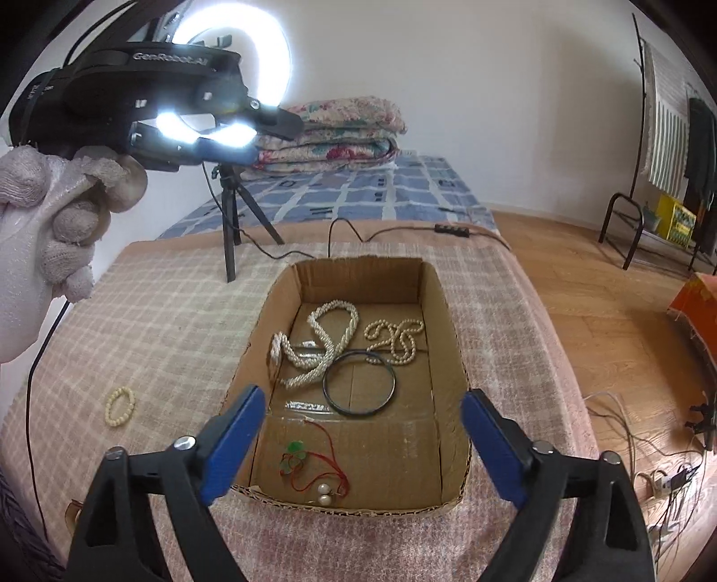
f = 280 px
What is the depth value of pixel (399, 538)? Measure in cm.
about 15 centimetres

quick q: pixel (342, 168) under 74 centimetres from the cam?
no

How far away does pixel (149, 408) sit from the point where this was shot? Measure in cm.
about 23 centimetres

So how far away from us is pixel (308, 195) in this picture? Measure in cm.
about 80 centimetres

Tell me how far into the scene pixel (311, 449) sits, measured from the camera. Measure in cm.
about 21 centimetres

